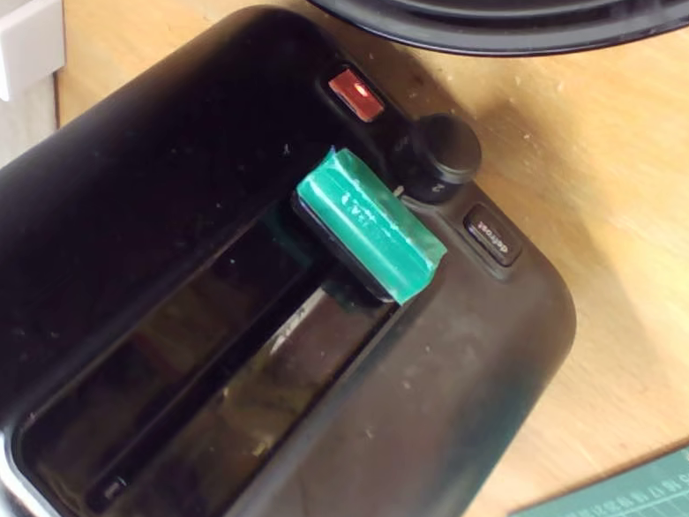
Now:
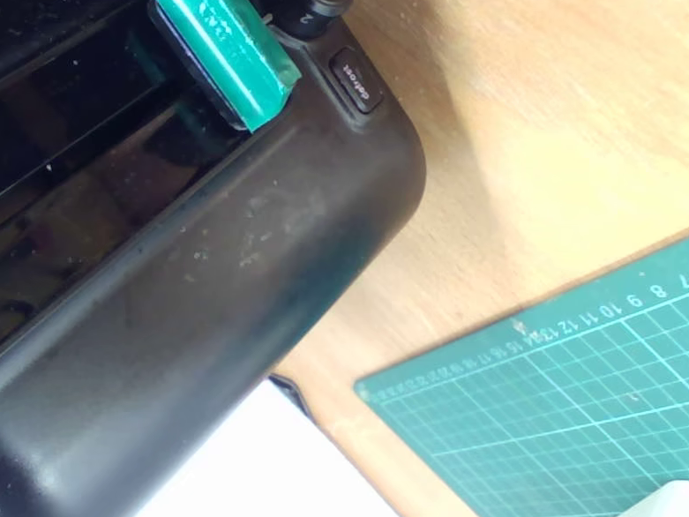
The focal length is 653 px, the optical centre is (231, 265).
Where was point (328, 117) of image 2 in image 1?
[470, 275]
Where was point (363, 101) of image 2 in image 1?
[503, 255]
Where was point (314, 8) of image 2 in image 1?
[444, 178]
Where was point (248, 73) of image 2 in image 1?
[393, 253]
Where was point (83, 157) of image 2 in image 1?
[247, 350]
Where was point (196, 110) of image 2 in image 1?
[343, 287]
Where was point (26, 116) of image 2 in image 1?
[196, 318]
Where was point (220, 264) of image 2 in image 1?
[385, 440]
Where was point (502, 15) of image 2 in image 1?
[635, 159]
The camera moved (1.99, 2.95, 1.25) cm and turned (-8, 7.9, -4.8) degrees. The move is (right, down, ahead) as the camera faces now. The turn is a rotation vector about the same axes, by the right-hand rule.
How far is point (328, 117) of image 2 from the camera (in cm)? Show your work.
Match in image 1: (470, 275)
Lens distortion: small
With the camera's turn undone = (470, 275) rotated by (8, -7.9, 4.8) degrees = (375, 200)
Disparity in y = 200 - 117 = 83 px
Pixels from centre = 200 - 265 = -65 px
Depth = (focal length * move down - pixels from centre * move ahead) / disparity = (653 * 2.95 - (-65) * 1.25) / 83 = (1926.35 - (-81.25)) / 83 = 2007.6 / 83 = 24.2 cm
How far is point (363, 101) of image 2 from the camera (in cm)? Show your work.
Match in image 1: (503, 255)
Lens distortion: small
With the camera's turn undone = (503, 255) rotated by (8, -7.9, 4.8) degrees = (408, 184)
Disparity in y = 184 - 101 = 83 px
Pixels from centre = 184 - 265 = -81 px
Depth = (focal length * move down - pixels from centre * move ahead) / disparity = (653 * 2.95 - (-81) * 1.25) / 83 = (1926.35 - (-101.25)) / 83 = 2027.6 / 83 = 24.4 cm
